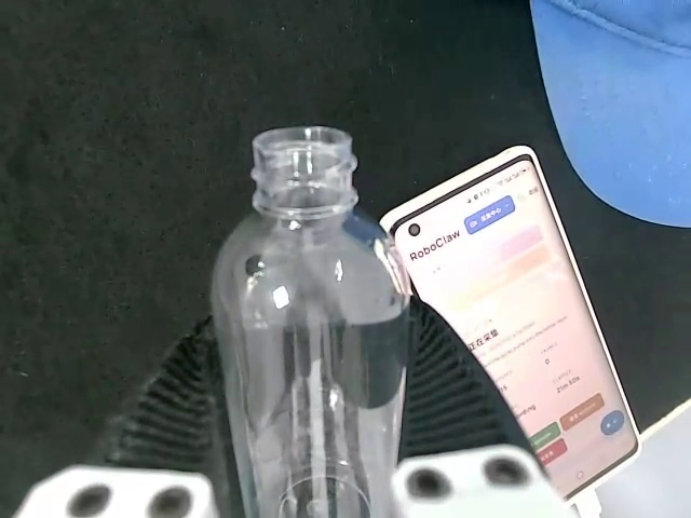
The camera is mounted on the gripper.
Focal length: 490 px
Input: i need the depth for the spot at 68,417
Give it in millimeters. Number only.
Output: 179
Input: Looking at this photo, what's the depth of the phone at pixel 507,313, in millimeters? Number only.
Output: 210
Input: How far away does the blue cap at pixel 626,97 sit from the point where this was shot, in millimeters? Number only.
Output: 199
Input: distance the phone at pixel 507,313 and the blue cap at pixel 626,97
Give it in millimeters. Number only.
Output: 100
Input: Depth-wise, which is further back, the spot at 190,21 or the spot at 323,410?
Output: spot at 190,21
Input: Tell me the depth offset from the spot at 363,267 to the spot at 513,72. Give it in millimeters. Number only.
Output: 86
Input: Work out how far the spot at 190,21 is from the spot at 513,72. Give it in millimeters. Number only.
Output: 127
